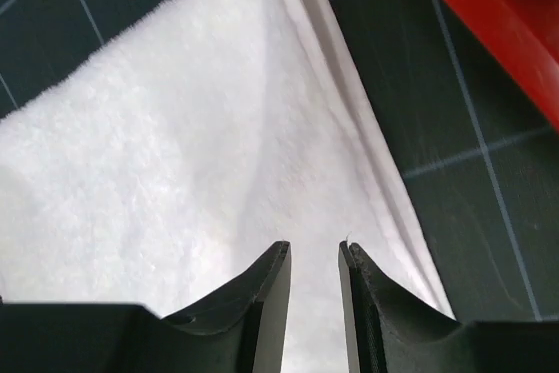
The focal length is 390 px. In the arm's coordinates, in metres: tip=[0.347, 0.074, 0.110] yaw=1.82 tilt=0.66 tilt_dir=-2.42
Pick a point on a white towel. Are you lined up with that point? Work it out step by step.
White towel: pixel (216, 136)
Going straight down, the gripper lands at: (370, 192)
Error right in the picture ≈ -0.105 m
Error up in the picture ≈ 0.029 m
Picture right, in the arm's axes = (cos(yaw), sin(yaw)) = (cos(1.82), sin(1.82)) = (-0.247, 0.969)
Picture up, in the arm's axes = (-sin(yaw), cos(yaw)) = (-0.969, -0.247)
Move = error right × picture right + error up × picture up = -0.105 × (-0.247, 0.969) + 0.029 × (-0.969, -0.247) = (-0.002, -0.109) m
Goal = tip + move = (0.347, 0.074) + (-0.002, -0.109) = (0.345, -0.035) m
Length of the move = √((-0.002)² + (-0.109)²) = 0.109 m
Lined up (within 0.02 m)? 0.109 ≥ 0.02, so no
